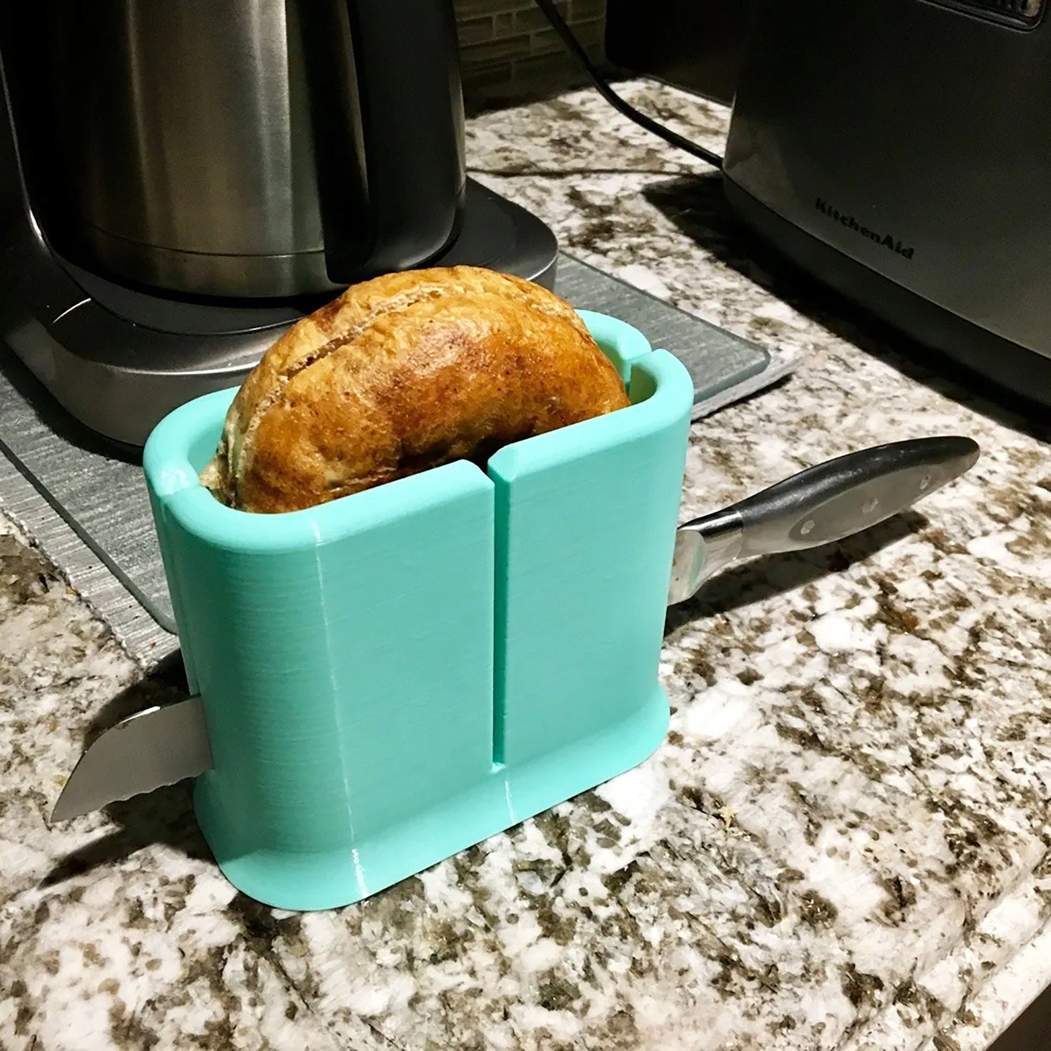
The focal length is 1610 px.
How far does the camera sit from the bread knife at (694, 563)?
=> 47.4 cm
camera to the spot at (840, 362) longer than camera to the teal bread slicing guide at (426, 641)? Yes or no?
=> Yes
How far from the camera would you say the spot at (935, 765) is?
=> 46.0 cm
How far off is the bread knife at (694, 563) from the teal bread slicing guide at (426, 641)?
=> 11.5 cm
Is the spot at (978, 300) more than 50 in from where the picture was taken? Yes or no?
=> No
